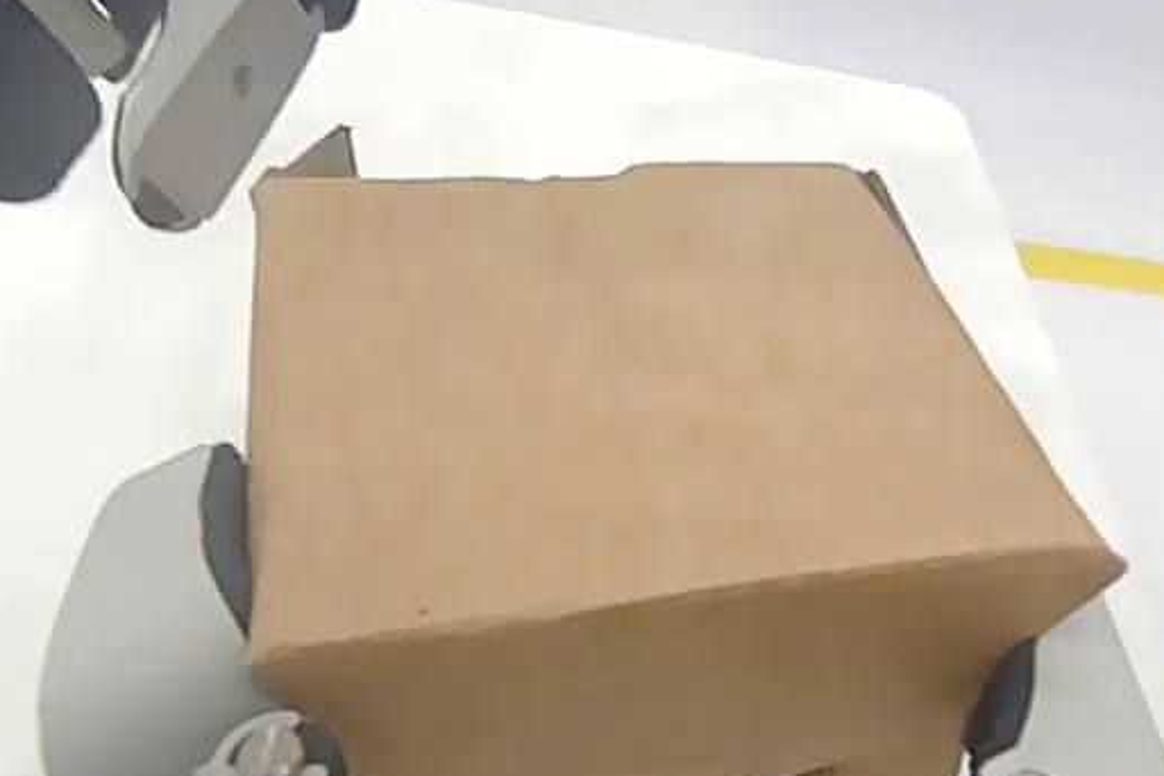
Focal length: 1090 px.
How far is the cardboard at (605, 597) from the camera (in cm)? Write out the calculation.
Real size ≈ 7.9 cm
Opposite edges: (256, 608), (1108, 582)
Apparent size = √((1108 − 256)² + (608 − 582)²) = 852 px
Distance from the camera = focal length × real size / apparent size = 1090 × 7.9 / 852 = 10.1 cm
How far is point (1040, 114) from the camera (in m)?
2.07
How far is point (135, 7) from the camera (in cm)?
22.7
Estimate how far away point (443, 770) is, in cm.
10.3
